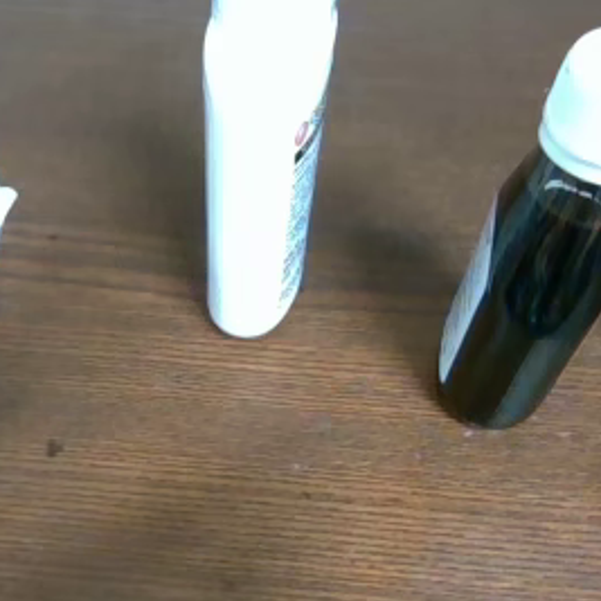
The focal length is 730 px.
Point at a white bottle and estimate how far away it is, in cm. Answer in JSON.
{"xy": [250, 214], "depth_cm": 20.2}
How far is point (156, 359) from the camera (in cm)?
24.3
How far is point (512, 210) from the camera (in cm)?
18.0
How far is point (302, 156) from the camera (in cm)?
18.9
